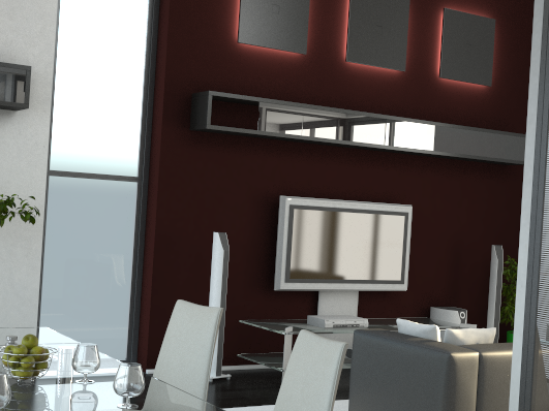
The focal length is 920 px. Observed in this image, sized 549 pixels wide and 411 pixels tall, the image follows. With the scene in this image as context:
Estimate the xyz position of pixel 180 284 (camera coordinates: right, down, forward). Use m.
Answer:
(-0.77, 0.65, 7.52)

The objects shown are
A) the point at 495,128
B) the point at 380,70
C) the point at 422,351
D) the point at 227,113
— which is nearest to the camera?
the point at 422,351

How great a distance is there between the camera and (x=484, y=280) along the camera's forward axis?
924cm

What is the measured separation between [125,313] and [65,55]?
83.2 inches

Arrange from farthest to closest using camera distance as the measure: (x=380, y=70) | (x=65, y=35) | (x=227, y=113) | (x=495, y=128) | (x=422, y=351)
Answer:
1. (x=495, y=128)
2. (x=380, y=70)
3. (x=227, y=113)
4. (x=65, y=35)
5. (x=422, y=351)

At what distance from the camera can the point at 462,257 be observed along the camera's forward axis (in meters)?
9.08

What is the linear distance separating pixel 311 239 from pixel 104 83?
217cm

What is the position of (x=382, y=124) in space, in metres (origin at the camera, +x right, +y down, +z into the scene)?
(0.96, -0.72, 8.15)

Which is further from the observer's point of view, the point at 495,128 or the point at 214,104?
the point at 495,128

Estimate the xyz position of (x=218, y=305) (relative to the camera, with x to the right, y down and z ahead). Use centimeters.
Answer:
(-44, 79, 726)

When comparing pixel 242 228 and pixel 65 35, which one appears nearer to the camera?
pixel 65 35

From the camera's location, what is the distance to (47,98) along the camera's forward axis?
691 centimetres

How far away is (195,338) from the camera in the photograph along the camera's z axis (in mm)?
3804

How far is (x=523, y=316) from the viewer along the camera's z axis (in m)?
3.54

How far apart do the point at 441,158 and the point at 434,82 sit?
2.45 feet

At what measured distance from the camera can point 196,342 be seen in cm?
379

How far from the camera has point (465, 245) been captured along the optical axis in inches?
358

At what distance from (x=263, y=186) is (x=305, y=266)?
785 mm

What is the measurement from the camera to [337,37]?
324 inches

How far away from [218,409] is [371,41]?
19.5 ft

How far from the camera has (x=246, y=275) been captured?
783 centimetres

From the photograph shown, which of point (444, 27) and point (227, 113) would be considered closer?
point (227, 113)

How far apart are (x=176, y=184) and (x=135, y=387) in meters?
4.70
